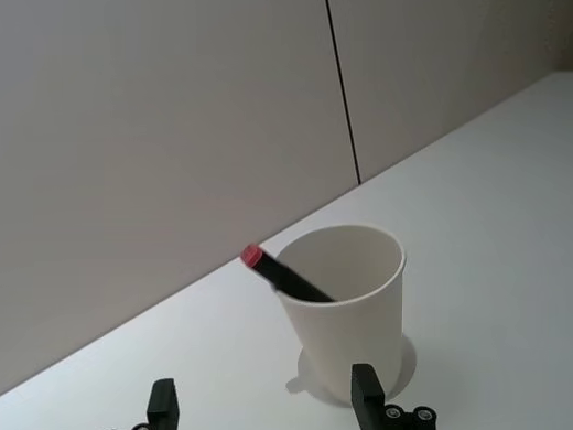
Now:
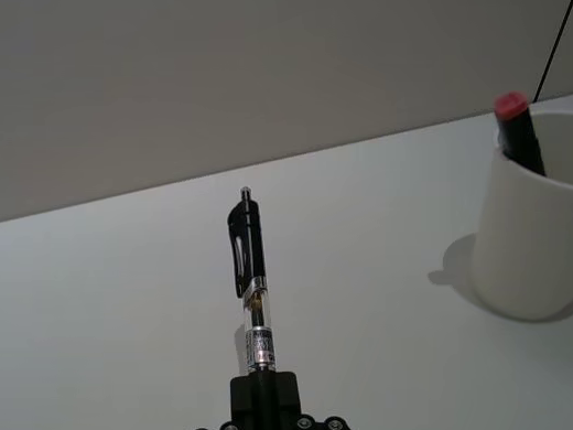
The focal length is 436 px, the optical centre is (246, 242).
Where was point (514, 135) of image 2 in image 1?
[270, 273]
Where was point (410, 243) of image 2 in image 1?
[271, 357]
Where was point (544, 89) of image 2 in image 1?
[362, 171]
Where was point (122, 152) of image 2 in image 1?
out of view
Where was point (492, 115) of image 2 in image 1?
[329, 205]
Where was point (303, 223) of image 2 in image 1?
[178, 368]
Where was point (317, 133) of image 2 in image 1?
[181, 274]
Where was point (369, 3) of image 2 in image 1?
[178, 164]
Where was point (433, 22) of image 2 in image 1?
[241, 158]
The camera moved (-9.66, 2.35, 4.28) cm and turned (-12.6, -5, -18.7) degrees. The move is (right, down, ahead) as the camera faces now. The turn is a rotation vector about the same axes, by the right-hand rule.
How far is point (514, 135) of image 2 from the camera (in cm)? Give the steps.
Match in image 1: (270, 273)
Lens distortion: small
Corrected for the turn = (270, 273) rotated by (12.6, 5, 18.7) degrees = (312, 191)
Disparity in x = 312 − 514 = -202 px
Pixels from centre = 312 − 246 = 66 px
Depth = (focal length × move right − pixels from centre × move ahead) / disparity = (436 × (-9.66) − 66 × 4.28) / (-202) = (-4211.76 − 282.48) / (-202) = -4494.24 / (-202) = 22.2 cm
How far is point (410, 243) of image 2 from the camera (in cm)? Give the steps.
Match in image 1: (271, 357)
Lens distortion: small
Corrected for the turn = (271, 357) rotated by (12.6, 5, 18.7) degrees = (285, 268)
Disparity in x = 285 − 410 = -125 px
Pixels from centre = 285 − 246 = 39 px
Depth = (focal length × move right − pixels from centre × move ahead) / disparity = (436 × (-9.66) − 39 × 4.28) / (-125) = (-4211.76 − 166.92) / (-125) = -4378.68 / (-125) = 35.0 cm
